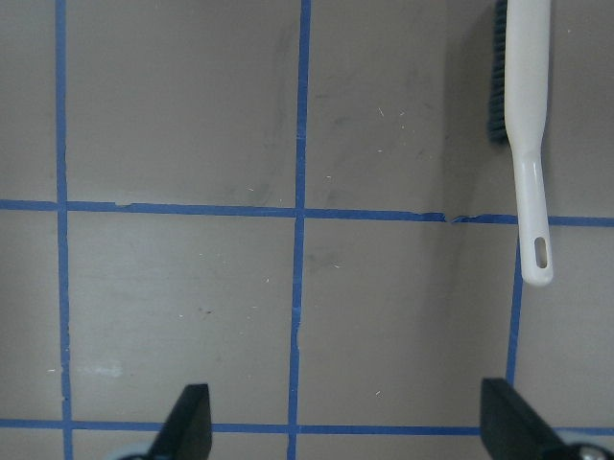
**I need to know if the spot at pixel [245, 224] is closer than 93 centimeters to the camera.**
yes

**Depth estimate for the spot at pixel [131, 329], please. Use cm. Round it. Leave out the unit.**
47

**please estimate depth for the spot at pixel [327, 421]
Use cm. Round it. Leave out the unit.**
49

